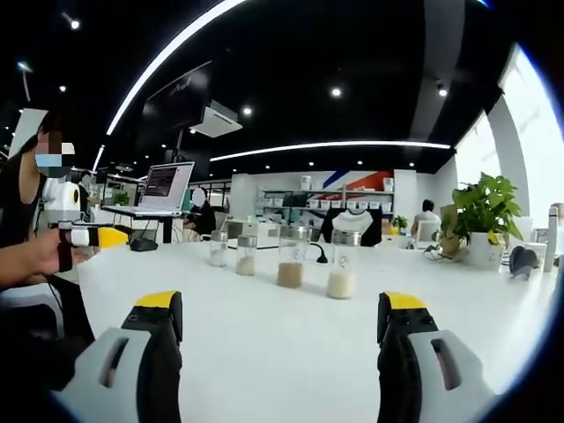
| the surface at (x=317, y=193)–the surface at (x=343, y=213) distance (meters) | 4.18 |
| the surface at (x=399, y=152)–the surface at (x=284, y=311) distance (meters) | 5.16 |
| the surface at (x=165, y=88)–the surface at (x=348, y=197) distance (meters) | 4.96 |
